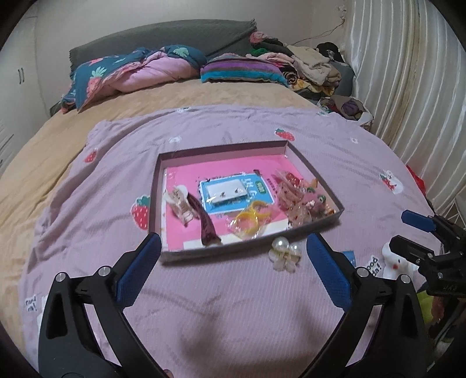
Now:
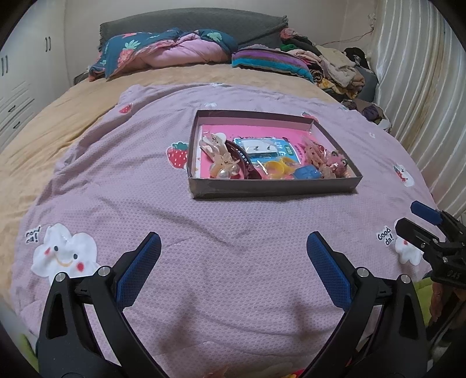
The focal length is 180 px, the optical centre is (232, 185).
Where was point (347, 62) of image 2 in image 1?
[321, 59]
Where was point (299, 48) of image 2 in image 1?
[270, 51]
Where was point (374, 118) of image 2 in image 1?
[354, 113]
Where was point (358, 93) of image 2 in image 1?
[335, 89]
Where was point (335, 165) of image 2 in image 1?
[312, 203]
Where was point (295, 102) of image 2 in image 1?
[268, 118]
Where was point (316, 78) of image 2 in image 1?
[291, 80]
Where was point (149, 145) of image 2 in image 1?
[115, 203]
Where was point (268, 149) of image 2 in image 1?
[237, 192]
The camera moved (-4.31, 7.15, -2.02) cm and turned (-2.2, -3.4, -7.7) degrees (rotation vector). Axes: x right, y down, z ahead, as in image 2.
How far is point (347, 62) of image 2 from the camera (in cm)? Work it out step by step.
Same point in image 1: (321, 59)
Lens distortion: too large to triangulate
Estimated depth ~ 127.5 cm
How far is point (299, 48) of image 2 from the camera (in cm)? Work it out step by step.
Same point in image 1: (270, 51)
Lens distortion: too large to triangulate
Estimated depth ~ 131.9 cm
